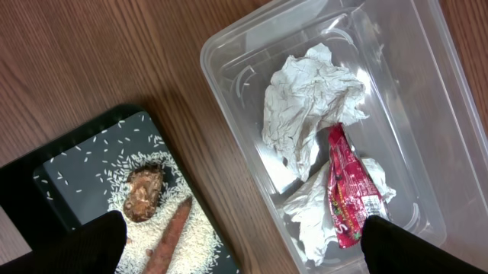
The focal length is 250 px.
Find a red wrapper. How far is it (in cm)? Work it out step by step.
Location: (356, 202)
Edges: (327, 189), (370, 179)
Apparent size = √((370 - 327)² + (189 - 179)²) = 44 px
Actual size ≈ 4.8 cm
Depth = focal length · actual size / apparent size = 250 · 4.8 / 44 = 27.3 cm
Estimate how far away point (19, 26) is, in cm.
27.8
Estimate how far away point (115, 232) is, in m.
0.09
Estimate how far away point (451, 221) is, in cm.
30.3
